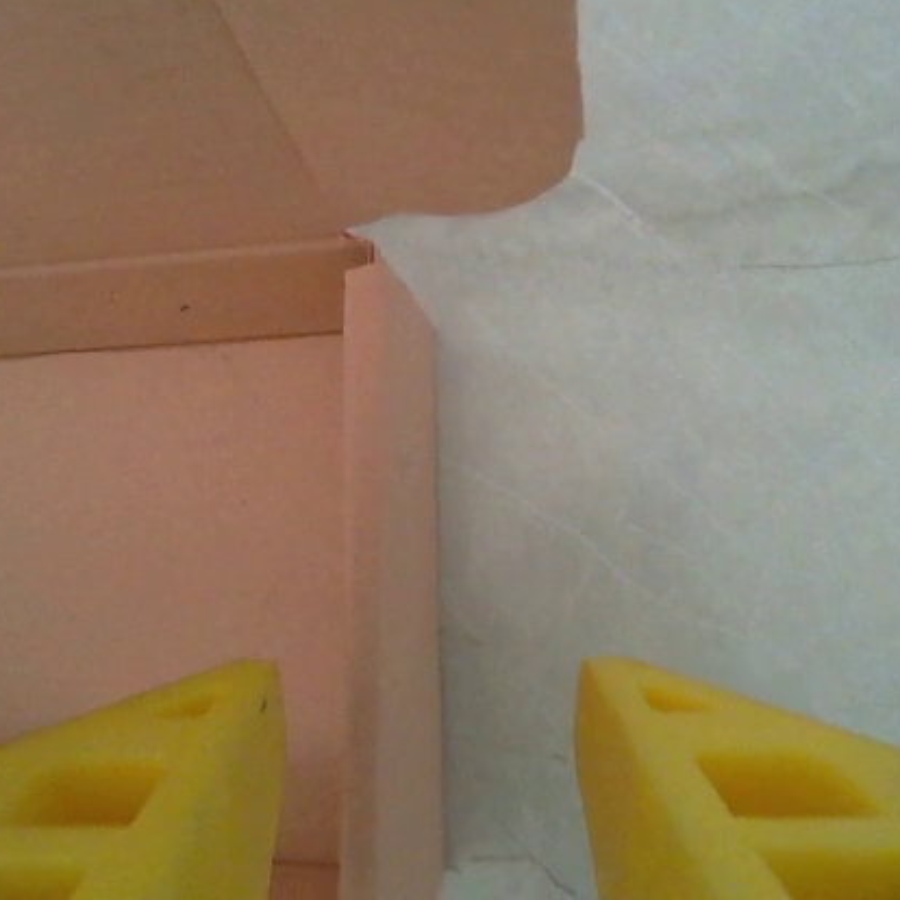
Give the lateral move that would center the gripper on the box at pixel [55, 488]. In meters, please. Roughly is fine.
From here, 0.08 m to the left.
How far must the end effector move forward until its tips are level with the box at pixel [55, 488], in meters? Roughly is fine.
The box at pixel [55, 488]: 0.08 m.
